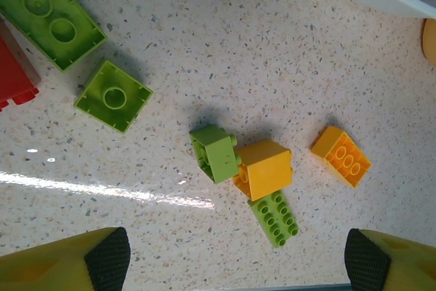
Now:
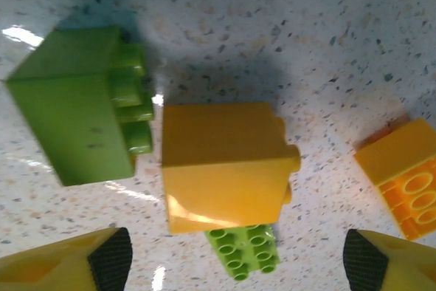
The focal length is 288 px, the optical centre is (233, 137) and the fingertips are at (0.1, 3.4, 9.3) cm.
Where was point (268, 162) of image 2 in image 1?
[281, 154]
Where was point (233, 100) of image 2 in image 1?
[254, 141]
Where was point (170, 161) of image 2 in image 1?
[248, 163]
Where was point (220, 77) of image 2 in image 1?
[247, 133]
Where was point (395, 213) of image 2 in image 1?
[340, 172]
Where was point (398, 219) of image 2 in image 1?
[343, 175]
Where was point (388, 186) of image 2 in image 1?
[330, 158]
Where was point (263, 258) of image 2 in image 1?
[289, 223]
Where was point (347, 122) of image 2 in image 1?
[301, 137]
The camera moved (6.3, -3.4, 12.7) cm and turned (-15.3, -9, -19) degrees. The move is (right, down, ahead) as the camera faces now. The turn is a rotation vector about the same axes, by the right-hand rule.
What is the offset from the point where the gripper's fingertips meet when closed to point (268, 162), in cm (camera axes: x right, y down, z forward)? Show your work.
Same point in image 1: (281, 154)
Lens distortion: small
With the camera's turn undone = (281, 154) rotated by (15.3, 9, 19) degrees = (334, 100)
Disparity in x = 334 - 268 = 66 px
Pixels from centre = 334 - 233 = 101 px
Depth = (focal length * move right - pixels from centre * move ahead) / disparity = (288 * 6.3 - 101 * 12.7) / 66 = (1814.4 - 1282.7) / 66 = 531.7 / 66 = 8.1 cm
Right of the camera = (x - centre x) * depth / focal length = (268 - 233) * 8.1 / 288 = 1.0 cm
Down from the camera = (y - centre y) * depth / focal length = (162 - 137) * 8.1 / 288 = 0.7 cm
From the fingertips = (right, down, depth) - fingertips = (1.0, 0.7, 8.1) - (0.1, 3.4, 9.3) = (0.9, -2.7, -1.2) cm
Between the fingers? no
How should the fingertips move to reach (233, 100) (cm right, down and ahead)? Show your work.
Same point in image 1: (254, 141)
Lens distortion: small
With the camera's turn undone = (254, 141) rotated by (15.3, 9, 19) degrees = (312, 78)
Disparity in x = 312 - 233 = 79 px
Pixels from centre = 312 - 233 = 79 px
Depth = (focal length * move right - pixels from centre * move ahead) / disparity = (288 * 6.3 - 79 * 12.7) / 79 = (1814.4 - 1003.3) / 79 = 811.1 / 79 = 10.3 cm
Right of the camera = (x - centre x) * depth / focal length = (233 - 233) * 10.3 / 288 = 0.0 cm
Down from the camera = (y - centre y) * depth / focal length = (100 - 137) * 10.3 / 288 = -1.3 cm
From the fingertips = (right, down, depth) - fingertips = (0.0, -1.3, 10.3) - (0.1, 3.4, 9.3) = (-0.1, -4.7, 1.0) cm
Between the fingers? no
